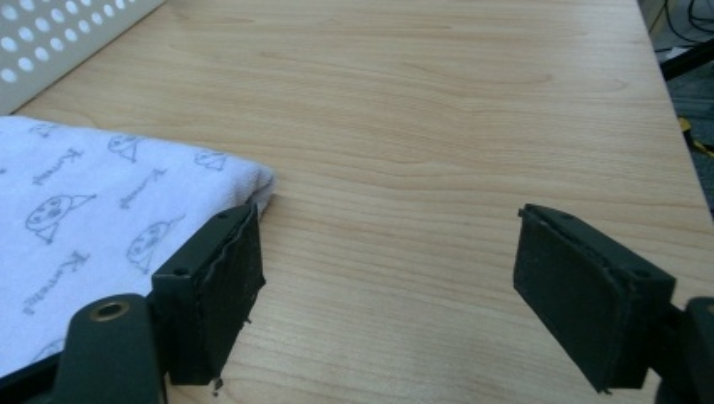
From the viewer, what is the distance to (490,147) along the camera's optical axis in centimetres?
19.8

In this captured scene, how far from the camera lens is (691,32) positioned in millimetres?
1233

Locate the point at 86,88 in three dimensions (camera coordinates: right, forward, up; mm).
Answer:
(-211, 284, 89)

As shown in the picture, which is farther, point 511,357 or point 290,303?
point 290,303

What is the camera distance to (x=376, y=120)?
8.77 inches

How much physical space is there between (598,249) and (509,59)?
217mm

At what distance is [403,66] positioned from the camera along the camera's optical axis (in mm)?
257

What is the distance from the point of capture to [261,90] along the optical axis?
257 mm

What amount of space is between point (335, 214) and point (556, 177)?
11.1 cm

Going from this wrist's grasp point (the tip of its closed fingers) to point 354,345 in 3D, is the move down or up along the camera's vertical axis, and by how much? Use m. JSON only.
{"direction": "down", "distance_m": 0.048}

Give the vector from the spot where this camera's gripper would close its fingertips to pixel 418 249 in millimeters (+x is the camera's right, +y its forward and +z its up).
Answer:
(19, 50, -15)

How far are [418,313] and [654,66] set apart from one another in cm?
22.6

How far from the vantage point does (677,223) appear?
0.520ft

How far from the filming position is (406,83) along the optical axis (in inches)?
9.61

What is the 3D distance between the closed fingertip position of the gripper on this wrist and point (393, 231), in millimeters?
59

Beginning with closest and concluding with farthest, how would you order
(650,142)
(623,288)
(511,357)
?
(623,288), (511,357), (650,142)

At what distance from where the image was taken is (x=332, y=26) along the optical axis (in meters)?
0.307

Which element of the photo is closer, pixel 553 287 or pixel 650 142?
pixel 553 287

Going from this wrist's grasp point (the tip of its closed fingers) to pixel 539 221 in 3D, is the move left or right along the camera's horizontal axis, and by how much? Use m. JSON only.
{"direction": "right", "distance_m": 0.034}

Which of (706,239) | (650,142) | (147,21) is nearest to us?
(706,239)

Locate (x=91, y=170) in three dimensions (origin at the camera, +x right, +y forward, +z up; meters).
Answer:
(-0.133, 0.183, 0.015)

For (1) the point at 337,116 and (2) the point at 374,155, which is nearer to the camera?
(2) the point at 374,155

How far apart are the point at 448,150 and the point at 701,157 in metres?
1.226

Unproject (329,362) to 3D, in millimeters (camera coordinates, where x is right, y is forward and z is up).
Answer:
(-10, 136, -60)

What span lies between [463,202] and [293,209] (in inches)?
3.30

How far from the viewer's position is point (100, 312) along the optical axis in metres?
0.061

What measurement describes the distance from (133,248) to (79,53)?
254 millimetres
